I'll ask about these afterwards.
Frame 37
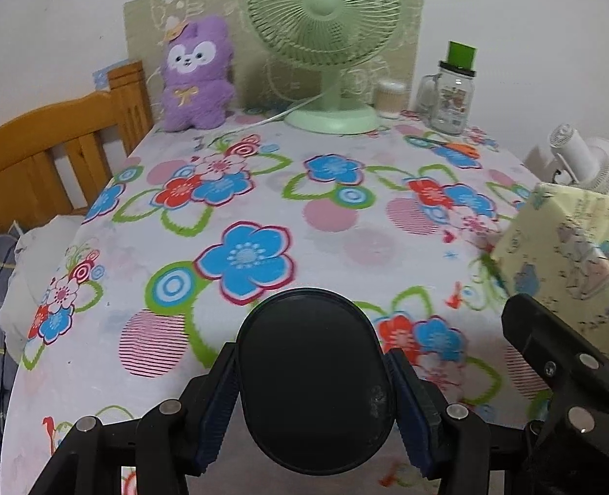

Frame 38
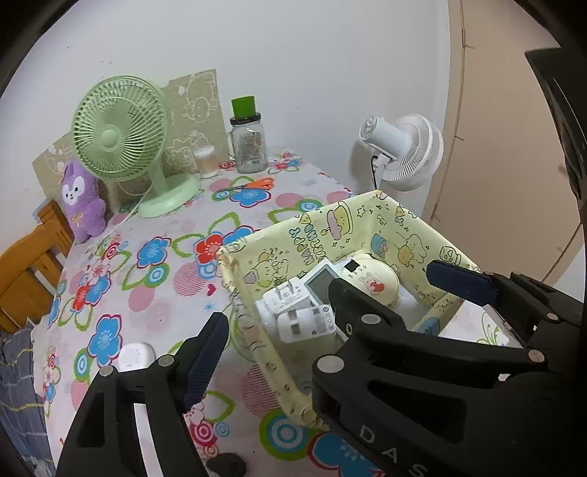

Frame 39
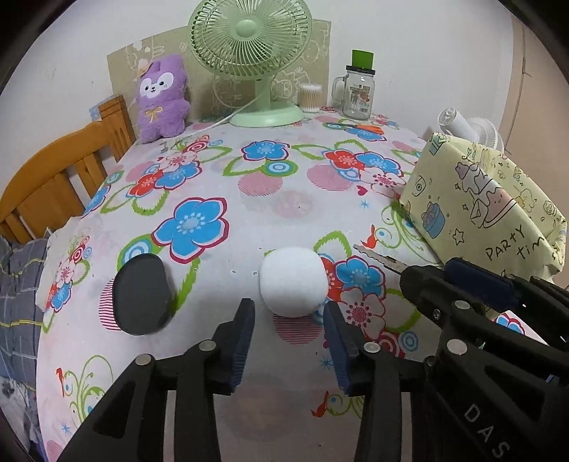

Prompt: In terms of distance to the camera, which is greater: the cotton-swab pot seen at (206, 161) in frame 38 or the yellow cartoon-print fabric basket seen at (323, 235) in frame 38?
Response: the cotton-swab pot

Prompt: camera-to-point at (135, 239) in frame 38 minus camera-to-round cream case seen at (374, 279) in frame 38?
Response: about 12.2 cm

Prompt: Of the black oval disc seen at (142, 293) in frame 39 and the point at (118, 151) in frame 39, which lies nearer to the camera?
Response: the black oval disc seen at (142, 293) in frame 39

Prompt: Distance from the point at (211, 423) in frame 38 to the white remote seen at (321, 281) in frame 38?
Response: about 19.1 cm

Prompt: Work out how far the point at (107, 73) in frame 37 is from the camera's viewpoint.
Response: about 41.7 cm

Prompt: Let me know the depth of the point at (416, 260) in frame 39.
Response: about 17.4 cm

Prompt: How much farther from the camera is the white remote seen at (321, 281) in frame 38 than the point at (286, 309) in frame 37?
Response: 11.9 cm

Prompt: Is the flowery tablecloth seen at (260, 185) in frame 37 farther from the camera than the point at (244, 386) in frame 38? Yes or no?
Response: yes

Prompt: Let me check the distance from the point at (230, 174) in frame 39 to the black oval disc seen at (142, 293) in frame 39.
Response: about 18.6 cm

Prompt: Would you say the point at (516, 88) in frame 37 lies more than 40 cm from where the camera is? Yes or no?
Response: yes

